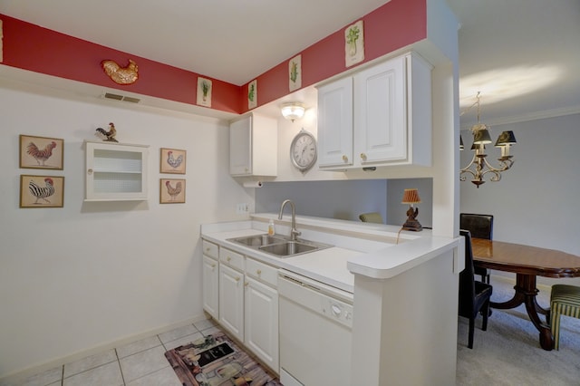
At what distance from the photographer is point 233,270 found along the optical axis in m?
2.20

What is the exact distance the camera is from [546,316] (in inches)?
99.7

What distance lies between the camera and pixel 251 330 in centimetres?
197

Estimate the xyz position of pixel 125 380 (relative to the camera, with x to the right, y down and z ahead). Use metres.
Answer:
(-1.18, 1.34, 1.87)

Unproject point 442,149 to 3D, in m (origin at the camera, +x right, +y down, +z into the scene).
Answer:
(0.95, -0.27, 1.63)

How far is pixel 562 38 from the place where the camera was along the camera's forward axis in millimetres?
1873

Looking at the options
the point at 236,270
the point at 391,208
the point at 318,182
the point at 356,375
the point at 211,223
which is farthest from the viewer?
the point at 391,208

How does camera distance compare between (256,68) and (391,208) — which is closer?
(256,68)

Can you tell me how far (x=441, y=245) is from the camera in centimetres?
144

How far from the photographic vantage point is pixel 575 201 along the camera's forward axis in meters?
3.41

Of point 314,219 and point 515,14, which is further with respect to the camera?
point 314,219

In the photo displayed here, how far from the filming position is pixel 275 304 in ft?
5.72

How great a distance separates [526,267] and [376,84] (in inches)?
82.2

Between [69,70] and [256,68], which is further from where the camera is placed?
[256,68]

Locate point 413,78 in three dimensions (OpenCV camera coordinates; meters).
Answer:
(0.70, -0.65, 1.47)

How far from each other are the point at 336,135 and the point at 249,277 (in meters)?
1.24

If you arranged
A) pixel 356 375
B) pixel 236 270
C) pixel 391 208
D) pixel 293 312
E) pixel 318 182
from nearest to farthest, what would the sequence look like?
pixel 356 375 → pixel 293 312 → pixel 236 270 → pixel 318 182 → pixel 391 208

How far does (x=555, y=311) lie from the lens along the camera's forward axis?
7.47 feet

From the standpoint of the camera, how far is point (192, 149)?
267 centimetres

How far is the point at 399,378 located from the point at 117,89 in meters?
2.61

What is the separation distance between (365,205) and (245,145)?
3042mm

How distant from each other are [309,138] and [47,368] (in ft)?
9.00

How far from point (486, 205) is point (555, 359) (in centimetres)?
253
